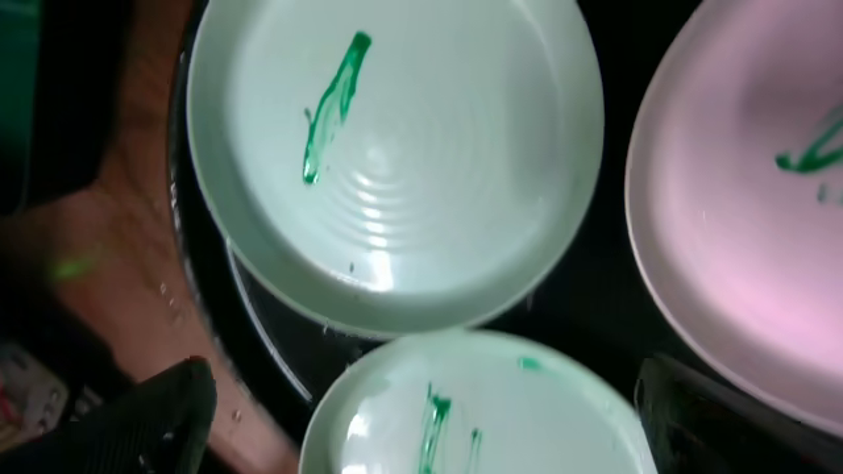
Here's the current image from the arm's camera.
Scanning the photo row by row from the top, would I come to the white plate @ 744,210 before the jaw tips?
yes

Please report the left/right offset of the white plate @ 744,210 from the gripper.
12.9 cm to the right

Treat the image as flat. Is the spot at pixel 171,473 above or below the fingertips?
below

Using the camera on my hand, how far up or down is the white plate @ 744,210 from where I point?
1.1 cm up

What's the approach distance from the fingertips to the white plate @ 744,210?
8.6 cm

